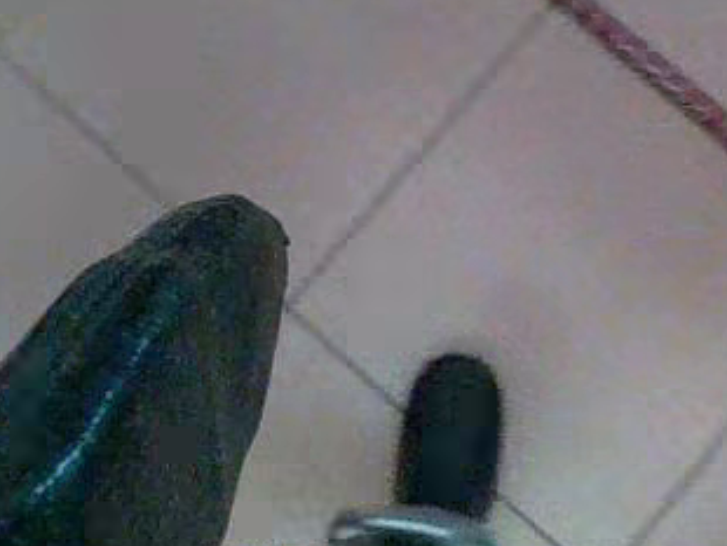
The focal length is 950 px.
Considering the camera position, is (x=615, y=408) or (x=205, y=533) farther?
(x=615, y=408)

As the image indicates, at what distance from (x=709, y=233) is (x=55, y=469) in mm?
624

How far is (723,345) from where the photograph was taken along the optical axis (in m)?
0.632

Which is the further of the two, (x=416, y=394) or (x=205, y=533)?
(x=416, y=394)

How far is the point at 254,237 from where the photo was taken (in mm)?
96

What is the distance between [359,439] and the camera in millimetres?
670

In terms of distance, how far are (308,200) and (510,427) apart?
0.692 feet

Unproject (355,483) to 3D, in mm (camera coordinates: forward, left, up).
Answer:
(670, 3, -143)

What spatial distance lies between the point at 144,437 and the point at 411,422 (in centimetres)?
59.4

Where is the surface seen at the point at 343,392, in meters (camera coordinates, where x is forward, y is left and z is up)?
(0.672, 0.012, -0.081)

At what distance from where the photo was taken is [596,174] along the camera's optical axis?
643mm

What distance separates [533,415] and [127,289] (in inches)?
23.56

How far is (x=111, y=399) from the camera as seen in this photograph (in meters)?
0.069

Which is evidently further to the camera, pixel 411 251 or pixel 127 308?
pixel 411 251

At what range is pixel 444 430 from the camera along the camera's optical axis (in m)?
0.637

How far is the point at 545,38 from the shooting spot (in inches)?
25.62

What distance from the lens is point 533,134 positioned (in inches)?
25.60

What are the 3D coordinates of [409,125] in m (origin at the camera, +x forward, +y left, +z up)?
(0.665, -0.033, 0.104)

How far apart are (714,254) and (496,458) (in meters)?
0.204

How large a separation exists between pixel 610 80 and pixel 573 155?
0.197ft

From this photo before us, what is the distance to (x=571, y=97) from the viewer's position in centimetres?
64.7
